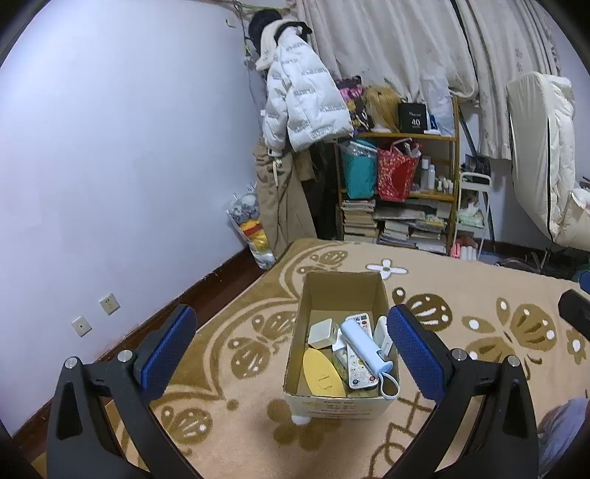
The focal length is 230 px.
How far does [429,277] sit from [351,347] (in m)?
0.335

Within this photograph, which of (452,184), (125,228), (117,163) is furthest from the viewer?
(452,184)

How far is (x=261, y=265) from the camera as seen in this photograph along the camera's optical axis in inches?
57.41

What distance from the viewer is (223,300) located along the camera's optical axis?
51.29 inches

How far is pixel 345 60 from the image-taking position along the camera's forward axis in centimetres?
102.0

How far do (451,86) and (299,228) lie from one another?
1.263m

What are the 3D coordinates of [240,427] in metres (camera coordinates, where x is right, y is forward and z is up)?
(-0.082, 0.262, -0.295)

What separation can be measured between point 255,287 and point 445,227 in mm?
1120

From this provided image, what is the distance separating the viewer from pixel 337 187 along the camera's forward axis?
128.0 cm

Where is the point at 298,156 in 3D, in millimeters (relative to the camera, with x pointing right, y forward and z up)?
(35, 1218, 474)

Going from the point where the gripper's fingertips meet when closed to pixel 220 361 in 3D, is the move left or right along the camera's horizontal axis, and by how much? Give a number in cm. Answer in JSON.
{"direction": "left", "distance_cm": 14.3}

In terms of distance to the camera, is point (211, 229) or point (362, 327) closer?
point (362, 327)

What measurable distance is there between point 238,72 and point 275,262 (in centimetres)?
132.1

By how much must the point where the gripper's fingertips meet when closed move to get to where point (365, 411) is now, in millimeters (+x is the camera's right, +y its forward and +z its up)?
(99, 101, -195)

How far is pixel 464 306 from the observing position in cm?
39.7

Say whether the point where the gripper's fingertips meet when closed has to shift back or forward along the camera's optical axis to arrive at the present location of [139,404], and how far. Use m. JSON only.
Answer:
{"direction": "back", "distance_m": 0.089}

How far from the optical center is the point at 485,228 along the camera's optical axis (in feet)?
2.909

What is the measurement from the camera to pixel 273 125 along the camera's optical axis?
1.005m

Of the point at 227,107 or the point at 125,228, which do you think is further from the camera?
the point at 227,107

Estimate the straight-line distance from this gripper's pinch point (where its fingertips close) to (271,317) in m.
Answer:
0.395

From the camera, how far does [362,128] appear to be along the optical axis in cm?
107.5

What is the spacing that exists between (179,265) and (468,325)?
128.0cm

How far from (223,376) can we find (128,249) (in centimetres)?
87.2

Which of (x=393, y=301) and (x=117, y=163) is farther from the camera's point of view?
(x=117, y=163)

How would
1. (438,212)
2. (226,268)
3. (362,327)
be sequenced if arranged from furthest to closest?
(226,268), (438,212), (362,327)

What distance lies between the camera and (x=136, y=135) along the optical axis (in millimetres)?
822

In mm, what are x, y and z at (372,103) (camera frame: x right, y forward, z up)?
(433, 1011, 738)
